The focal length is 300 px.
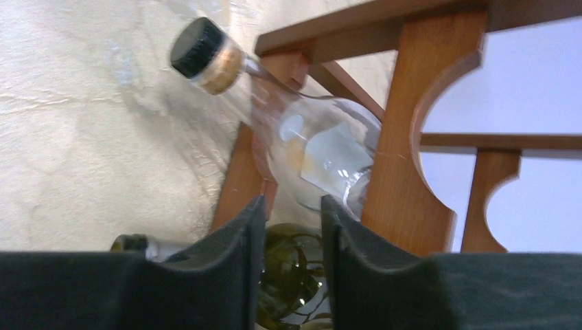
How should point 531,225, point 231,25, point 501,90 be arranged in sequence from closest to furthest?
point 231,25, point 501,90, point 531,225

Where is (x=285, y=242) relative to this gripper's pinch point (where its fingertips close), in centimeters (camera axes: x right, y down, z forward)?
(-0.6, 3.2, 4.4)

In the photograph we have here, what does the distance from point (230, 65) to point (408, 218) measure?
10.6 cm

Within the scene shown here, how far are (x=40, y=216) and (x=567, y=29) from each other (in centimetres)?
46.6

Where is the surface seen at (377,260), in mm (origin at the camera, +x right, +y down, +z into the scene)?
(19, 21, 70)

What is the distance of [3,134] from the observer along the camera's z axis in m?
0.13

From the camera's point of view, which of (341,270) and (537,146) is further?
(537,146)

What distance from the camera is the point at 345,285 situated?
0.09 m

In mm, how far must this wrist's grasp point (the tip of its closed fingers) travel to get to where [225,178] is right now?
84

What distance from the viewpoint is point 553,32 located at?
1.025 ft

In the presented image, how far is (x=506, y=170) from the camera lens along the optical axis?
0.911 feet

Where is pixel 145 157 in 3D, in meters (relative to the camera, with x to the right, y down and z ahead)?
(-0.089, -0.008, 0.176)

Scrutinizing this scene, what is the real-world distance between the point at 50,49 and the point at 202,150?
9.3 cm

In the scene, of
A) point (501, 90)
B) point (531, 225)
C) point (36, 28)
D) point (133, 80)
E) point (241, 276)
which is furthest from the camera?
point (531, 225)

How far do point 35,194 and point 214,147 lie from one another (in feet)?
0.33

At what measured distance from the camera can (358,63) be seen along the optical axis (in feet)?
1.10

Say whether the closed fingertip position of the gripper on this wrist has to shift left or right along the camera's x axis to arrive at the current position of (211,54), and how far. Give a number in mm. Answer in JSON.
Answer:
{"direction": "left", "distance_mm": 37}

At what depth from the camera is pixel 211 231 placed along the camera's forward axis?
0.691ft

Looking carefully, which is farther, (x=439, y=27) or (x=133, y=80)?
(x=133, y=80)

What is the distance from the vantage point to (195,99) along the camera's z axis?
0.20 meters

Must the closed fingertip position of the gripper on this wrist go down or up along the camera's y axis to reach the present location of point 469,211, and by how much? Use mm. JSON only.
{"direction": "down", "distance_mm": 25}

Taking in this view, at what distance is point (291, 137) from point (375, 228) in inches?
2.92

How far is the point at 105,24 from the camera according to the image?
0.505ft

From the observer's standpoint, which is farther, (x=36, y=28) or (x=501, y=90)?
(x=501, y=90)

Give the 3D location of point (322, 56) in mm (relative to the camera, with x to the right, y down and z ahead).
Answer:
(17, -74, 196)

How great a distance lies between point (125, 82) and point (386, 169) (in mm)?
146

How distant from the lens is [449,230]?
0.11 m
